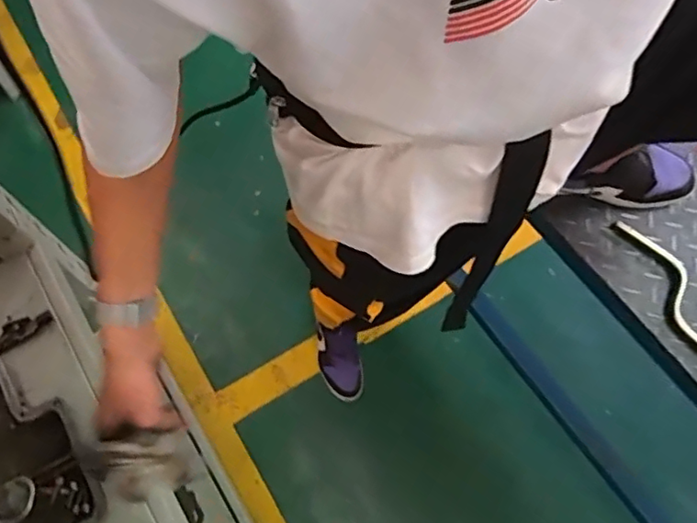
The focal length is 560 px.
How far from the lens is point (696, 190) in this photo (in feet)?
2.952

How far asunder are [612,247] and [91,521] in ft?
2.475

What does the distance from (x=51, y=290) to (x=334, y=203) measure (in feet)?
1.447

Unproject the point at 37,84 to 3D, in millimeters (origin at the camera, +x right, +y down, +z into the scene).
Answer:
(-1064, -609, 1732)

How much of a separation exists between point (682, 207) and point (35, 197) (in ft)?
5.726

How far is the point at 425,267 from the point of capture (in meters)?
0.517

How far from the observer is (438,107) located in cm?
30.5

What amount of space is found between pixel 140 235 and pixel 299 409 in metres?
1.043

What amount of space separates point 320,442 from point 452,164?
1064mm

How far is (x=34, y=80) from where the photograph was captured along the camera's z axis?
5.715ft

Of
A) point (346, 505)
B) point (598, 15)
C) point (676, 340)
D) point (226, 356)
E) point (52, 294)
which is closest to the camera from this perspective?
point (598, 15)

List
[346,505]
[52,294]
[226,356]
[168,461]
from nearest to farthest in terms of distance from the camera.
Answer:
1. [168,461]
2. [52,294]
3. [346,505]
4. [226,356]

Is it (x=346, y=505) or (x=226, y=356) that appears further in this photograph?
(x=226, y=356)

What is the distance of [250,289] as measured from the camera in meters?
1.547

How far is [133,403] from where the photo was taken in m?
0.483

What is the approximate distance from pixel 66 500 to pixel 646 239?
0.826m

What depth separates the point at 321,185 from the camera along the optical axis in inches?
18.52

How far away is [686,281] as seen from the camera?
84.0cm

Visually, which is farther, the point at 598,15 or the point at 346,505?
the point at 346,505

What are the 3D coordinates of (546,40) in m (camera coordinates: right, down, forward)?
(0.089, -0.103, 0.280)

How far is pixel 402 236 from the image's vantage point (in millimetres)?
484

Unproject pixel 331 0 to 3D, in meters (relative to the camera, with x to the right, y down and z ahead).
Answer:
(-0.008, -0.104, 0.223)
